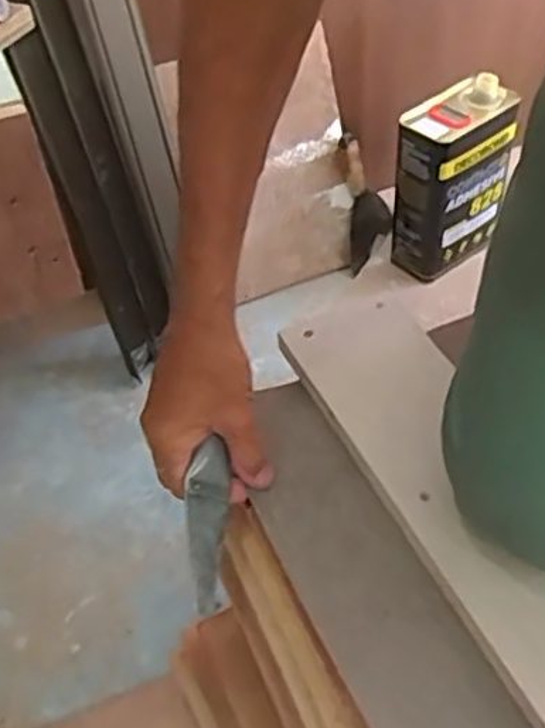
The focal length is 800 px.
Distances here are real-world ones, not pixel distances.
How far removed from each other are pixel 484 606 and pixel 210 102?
323 mm

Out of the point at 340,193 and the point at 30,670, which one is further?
the point at 340,193

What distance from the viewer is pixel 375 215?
125.2 cm

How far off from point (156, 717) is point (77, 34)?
0.716m

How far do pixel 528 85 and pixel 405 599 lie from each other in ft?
3.485

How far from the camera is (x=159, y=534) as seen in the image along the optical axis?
943mm

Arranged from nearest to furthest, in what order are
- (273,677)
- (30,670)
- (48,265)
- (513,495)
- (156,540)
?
(513,495)
(273,677)
(48,265)
(30,670)
(156,540)

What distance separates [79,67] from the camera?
35.05 inches

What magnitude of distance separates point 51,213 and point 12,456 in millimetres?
422

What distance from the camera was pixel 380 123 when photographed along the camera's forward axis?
1268 millimetres

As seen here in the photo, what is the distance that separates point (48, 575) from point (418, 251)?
677 mm

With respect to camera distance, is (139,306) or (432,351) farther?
(139,306)

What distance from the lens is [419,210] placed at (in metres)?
1.148

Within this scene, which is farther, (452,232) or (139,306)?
(452,232)

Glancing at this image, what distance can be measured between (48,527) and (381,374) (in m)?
0.534

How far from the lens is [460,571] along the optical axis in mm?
480

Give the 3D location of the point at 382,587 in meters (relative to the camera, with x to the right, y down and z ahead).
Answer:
(0.068, 0.138, 0.493)

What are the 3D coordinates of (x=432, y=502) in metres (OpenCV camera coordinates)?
(0.103, 0.089, 0.512)

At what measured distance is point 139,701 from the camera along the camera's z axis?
79.2 cm

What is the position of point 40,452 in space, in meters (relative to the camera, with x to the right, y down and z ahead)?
(-0.301, 0.115, 1.033)

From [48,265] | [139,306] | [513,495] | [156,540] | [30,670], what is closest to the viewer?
[513,495]

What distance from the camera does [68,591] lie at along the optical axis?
2.931ft

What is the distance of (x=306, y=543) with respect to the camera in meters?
0.510
